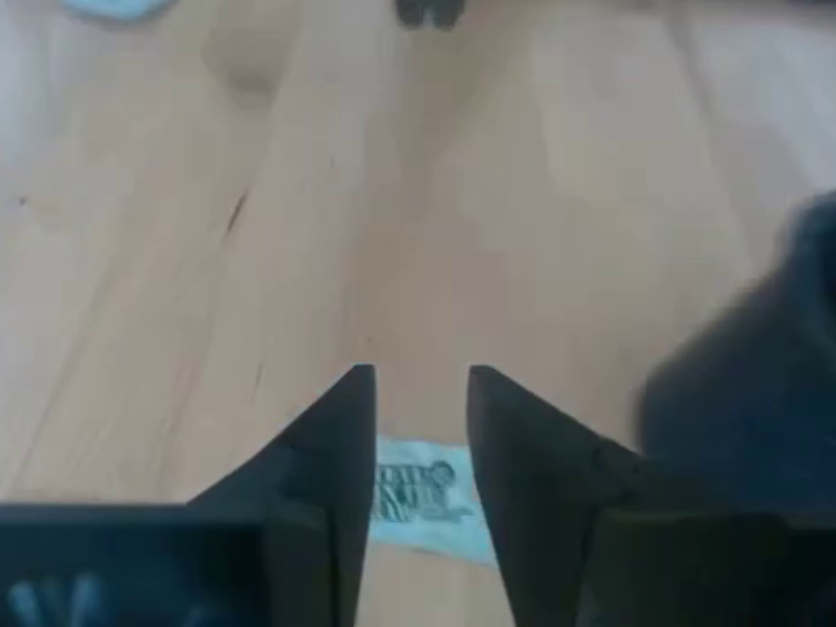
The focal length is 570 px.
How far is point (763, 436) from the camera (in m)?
0.150
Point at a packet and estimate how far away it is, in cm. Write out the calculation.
Position in the image: (420, 490)
Opposite edges: (430, 551), (443, 445)
Size in the image = sqrt((443 - 430)**2 + (551 - 445)**2) = 107 px
True size ~ 3.5 cm
Distance from the camera = focal length * true size / size in the image = 570 * 3.5 / 107 = 18.6 cm
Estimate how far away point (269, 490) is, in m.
0.062
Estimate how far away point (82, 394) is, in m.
0.192
